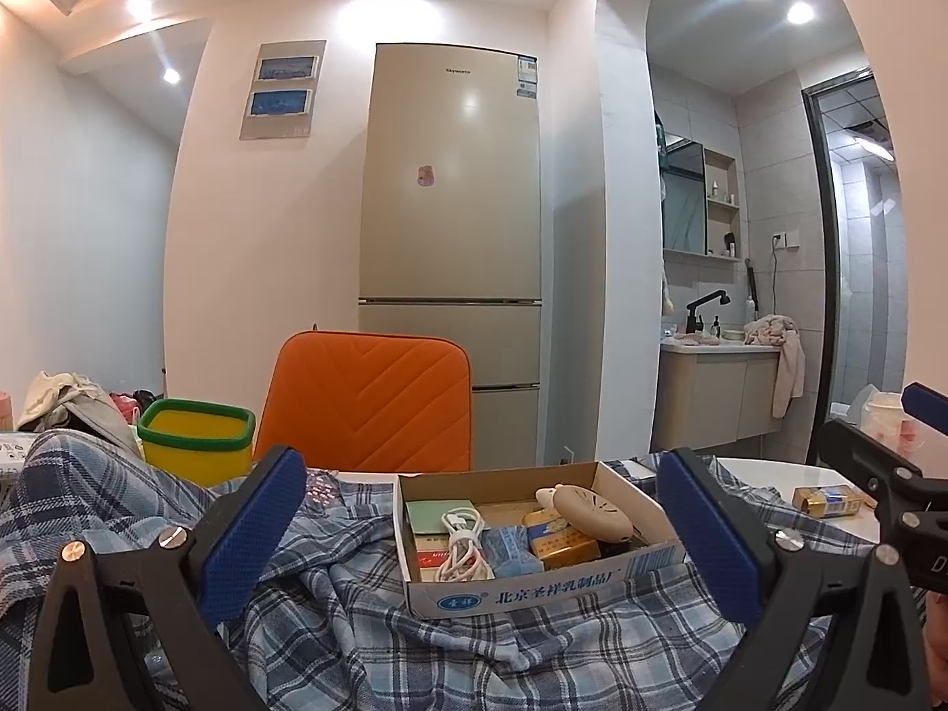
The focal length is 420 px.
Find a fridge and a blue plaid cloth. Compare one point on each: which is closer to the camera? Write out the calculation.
Fridge: pixel (451, 169), depth ≈ 112.6 cm
Blue plaid cloth: pixel (606, 669), depth ≈ 18.6 cm
Compare the depths: 18.6 < 112.6
Closer: blue plaid cloth
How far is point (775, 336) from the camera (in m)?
1.50
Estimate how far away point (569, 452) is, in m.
1.54
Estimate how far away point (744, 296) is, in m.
1.95
